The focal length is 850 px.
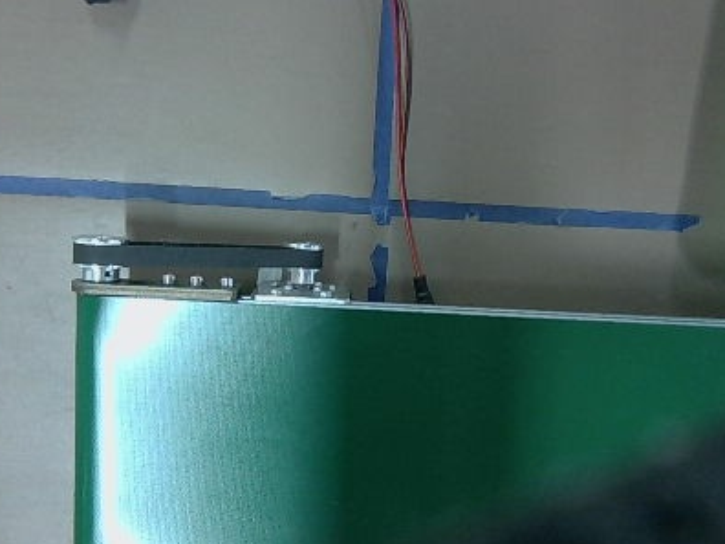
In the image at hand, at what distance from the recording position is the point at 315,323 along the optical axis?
16.45 inches

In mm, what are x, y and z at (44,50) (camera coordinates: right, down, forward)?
(-174, -121, 468)

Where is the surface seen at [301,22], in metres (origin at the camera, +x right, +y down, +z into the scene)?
(-0.034, -0.137, 0.471)

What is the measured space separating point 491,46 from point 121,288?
0.788 feet

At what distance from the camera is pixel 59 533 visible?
19.66 inches

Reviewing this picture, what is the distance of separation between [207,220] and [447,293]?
0.471ft

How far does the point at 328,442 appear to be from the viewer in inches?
16.71

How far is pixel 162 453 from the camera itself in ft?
1.380

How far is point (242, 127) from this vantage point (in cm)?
47.7

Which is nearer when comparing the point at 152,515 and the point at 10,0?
the point at 152,515

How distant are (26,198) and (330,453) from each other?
22.3 cm

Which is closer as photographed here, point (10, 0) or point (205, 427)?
point (205, 427)

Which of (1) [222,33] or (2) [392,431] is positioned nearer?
(2) [392,431]

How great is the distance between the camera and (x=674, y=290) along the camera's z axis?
1.632 ft

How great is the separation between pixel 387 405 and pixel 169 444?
110mm

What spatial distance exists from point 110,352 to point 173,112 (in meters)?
0.143

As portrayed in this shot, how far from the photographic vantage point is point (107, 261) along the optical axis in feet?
1.361

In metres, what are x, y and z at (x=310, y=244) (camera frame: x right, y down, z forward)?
(-0.027, -0.014, 0.446)

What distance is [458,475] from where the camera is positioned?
1.409 feet

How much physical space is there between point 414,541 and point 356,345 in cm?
10.7

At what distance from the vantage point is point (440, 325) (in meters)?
0.421
